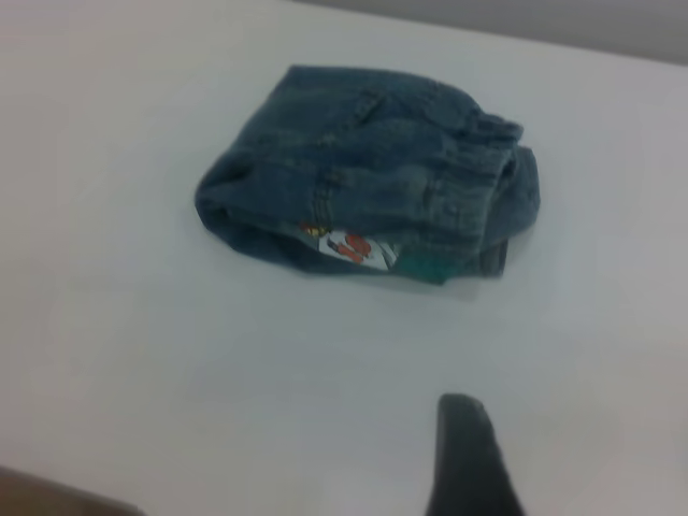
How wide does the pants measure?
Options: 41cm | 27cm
27cm
